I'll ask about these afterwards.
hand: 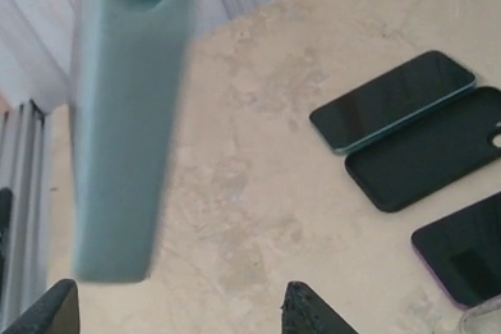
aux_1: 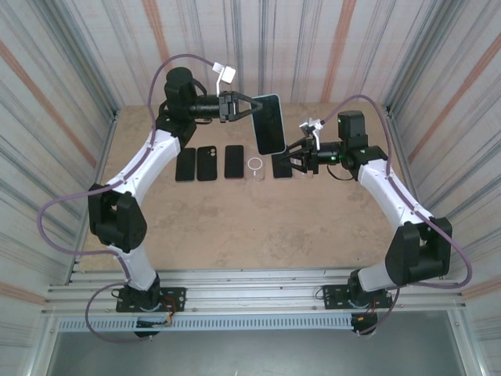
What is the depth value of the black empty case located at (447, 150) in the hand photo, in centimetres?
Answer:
42.3 cm
